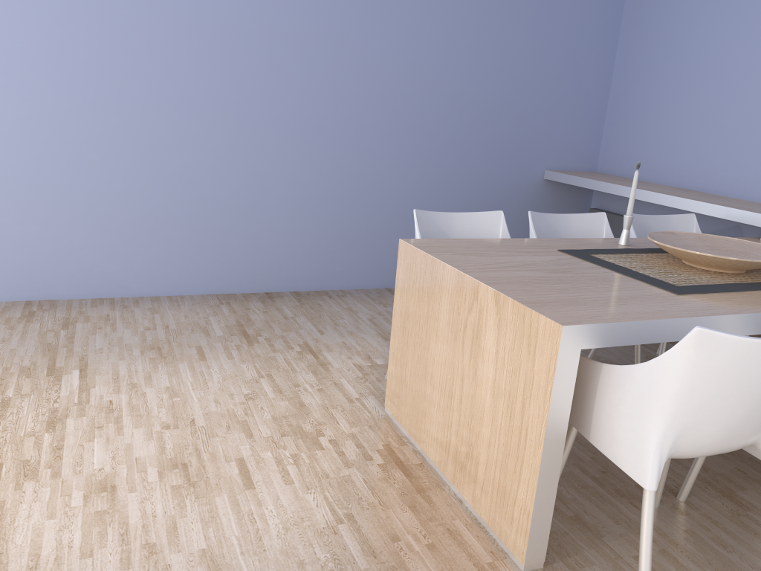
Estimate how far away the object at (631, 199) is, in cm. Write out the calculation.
Opposite edges: (637, 162), (625, 246)
Real size ≈ 35.1 cm
Size in pixels = √((637 - 625)² + (246 - 162)²) = 85 px
Focal length ≈ 660 px
Depth = focal length · real size / size in pixels = 660 · 35.1 / 85 = 272.5 cm
